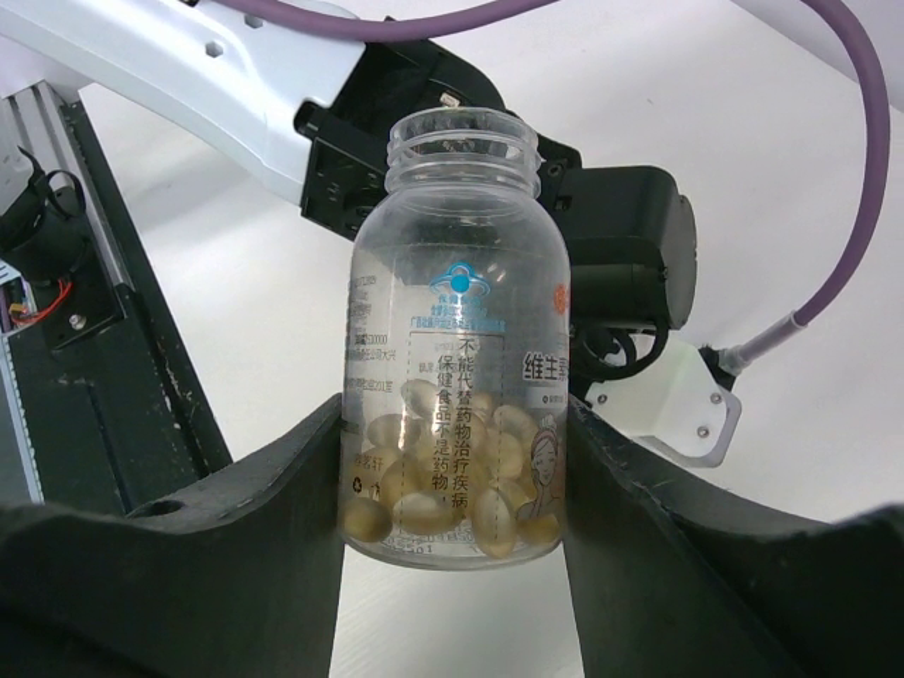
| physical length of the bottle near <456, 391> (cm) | 9 |
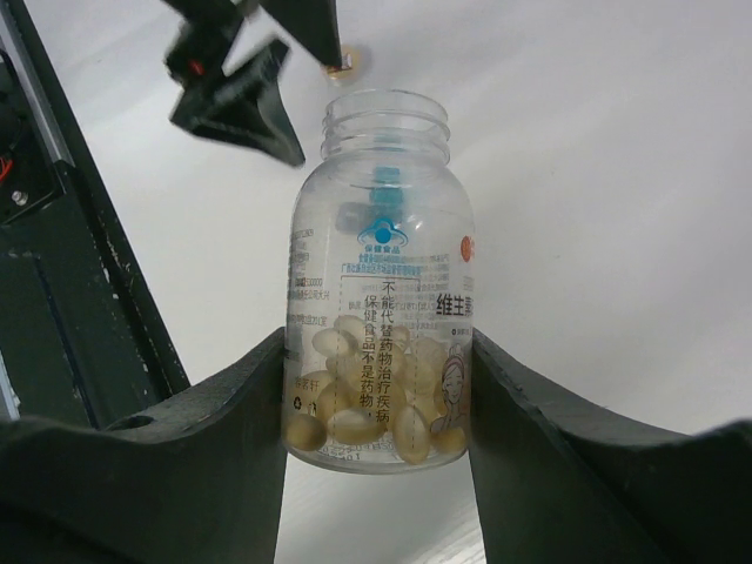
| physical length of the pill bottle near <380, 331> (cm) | 9 |
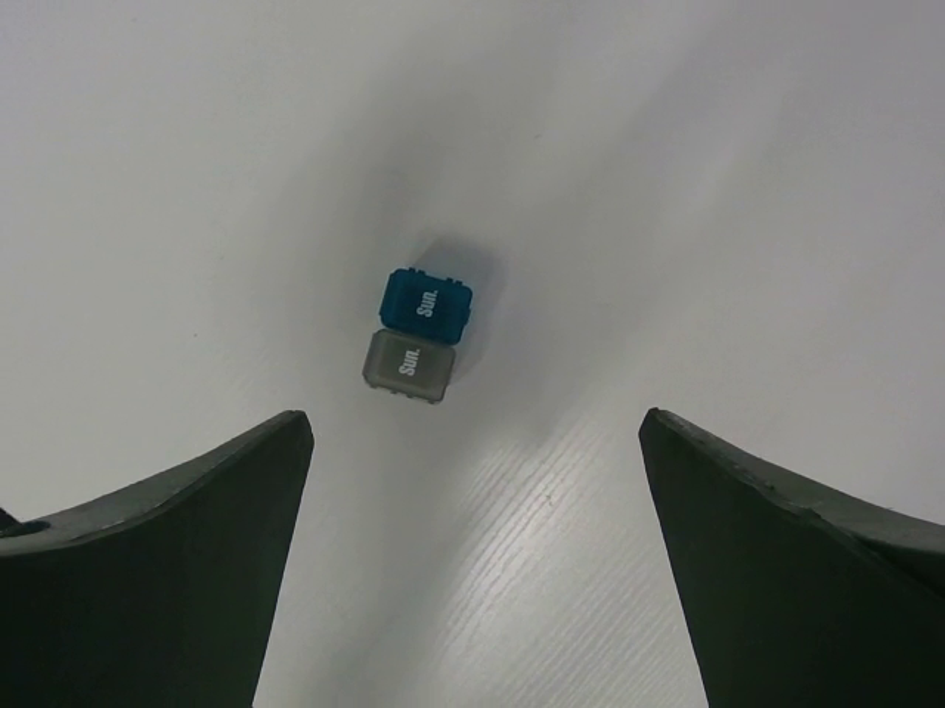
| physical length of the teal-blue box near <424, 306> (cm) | 4 |
